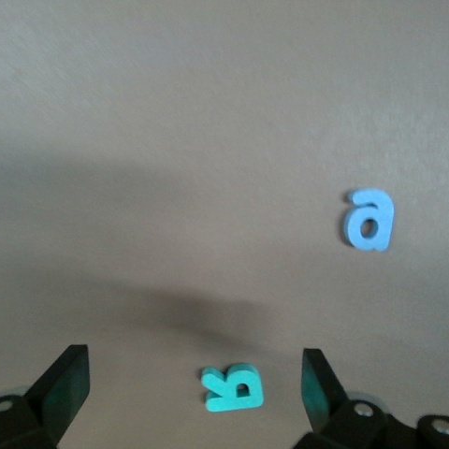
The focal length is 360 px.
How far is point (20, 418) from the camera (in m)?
0.098
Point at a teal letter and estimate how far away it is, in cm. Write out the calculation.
Pixel: (234, 389)
Opposite edges: (209, 391), (261, 383)
Apparent size = sqrt((261 - 209)**2 + (391 - 383)**2) = 53 px
Physical size ~ 3.1 cm
Distance = focal length * physical size / apparent size = 360 * 3.1 / 53 = 21.1 cm
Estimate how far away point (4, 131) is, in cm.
19.5
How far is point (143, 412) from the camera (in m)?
0.223
